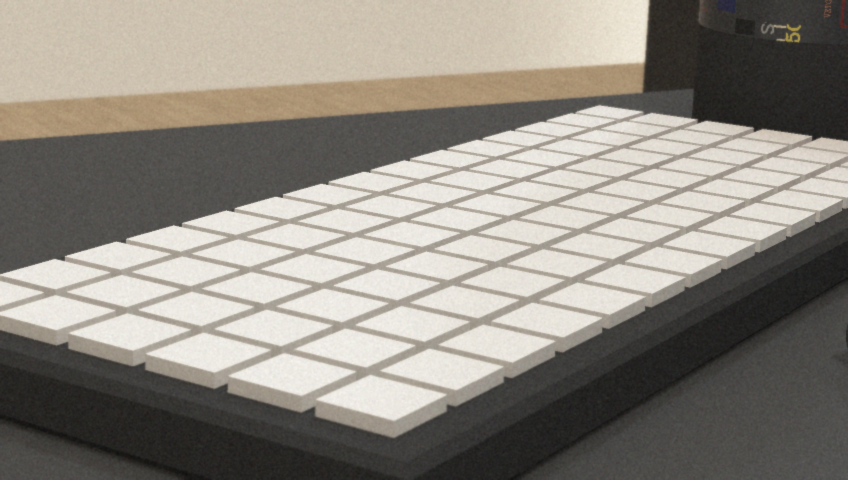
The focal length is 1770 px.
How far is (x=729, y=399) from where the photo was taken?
0.355 metres

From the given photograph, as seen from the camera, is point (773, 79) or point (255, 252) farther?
point (773, 79)

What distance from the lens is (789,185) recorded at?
1.560 feet

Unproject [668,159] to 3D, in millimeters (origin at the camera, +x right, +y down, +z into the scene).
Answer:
(69, -23, 499)

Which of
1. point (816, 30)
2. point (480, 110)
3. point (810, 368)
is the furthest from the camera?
point (480, 110)

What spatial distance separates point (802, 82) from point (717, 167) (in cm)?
9.8

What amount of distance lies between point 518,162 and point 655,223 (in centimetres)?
7.1

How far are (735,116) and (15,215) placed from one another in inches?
9.54

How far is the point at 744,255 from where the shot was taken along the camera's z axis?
40.6 cm

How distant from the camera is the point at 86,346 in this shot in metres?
0.325

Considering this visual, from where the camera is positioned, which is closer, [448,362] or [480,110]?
[448,362]

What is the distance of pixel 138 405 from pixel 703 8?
34.4 cm

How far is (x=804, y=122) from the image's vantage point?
0.576m

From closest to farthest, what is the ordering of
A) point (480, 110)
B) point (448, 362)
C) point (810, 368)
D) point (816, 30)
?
point (448, 362)
point (810, 368)
point (816, 30)
point (480, 110)

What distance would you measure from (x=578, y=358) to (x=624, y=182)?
0.463 ft

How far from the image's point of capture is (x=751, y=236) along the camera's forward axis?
41.5 cm

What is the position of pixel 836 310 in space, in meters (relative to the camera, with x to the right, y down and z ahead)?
(0.098, 0.017, 0.419)

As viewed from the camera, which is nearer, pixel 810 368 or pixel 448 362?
pixel 448 362

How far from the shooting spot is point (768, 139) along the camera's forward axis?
1.741 ft

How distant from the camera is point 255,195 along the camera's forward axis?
0.511m

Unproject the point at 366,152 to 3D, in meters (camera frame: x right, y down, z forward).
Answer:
(-0.019, -0.028, 0.574)

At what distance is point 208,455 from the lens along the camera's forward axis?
30.0 centimetres

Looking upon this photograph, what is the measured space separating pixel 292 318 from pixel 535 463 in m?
0.058
